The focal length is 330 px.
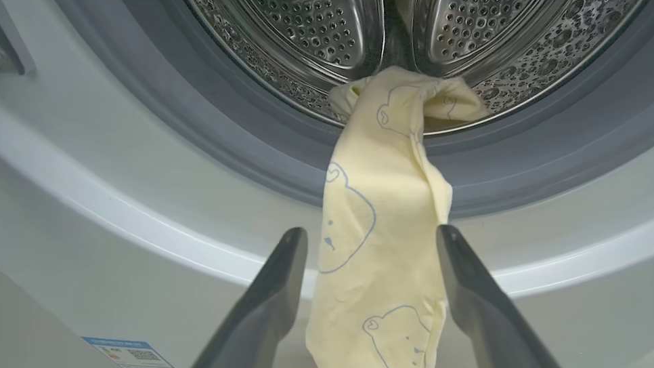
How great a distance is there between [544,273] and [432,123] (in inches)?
4.61

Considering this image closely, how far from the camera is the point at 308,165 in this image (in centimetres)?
16.2

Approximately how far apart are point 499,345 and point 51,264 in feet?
0.691

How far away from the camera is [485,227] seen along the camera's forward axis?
18.6 centimetres

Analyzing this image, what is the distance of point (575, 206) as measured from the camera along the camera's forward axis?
0.170 m

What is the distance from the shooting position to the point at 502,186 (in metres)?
0.159

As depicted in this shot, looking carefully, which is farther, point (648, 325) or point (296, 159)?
point (648, 325)

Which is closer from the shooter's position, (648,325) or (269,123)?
(269,123)

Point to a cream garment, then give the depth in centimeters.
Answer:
[375, 257], 16.8 centimeters

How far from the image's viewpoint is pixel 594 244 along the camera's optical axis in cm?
18.2

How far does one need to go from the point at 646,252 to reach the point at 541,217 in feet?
0.212

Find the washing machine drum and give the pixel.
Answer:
[298, 1]

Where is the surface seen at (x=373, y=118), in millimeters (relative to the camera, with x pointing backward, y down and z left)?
(-169, -34, -24)

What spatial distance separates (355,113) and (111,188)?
121 mm

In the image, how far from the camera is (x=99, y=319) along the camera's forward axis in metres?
0.227

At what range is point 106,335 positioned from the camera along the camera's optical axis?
0.249 m

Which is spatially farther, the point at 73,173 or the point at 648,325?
the point at 648,325

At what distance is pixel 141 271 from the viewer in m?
0.186

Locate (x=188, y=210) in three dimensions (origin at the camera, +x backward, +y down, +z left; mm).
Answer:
(-175, 13, 69)
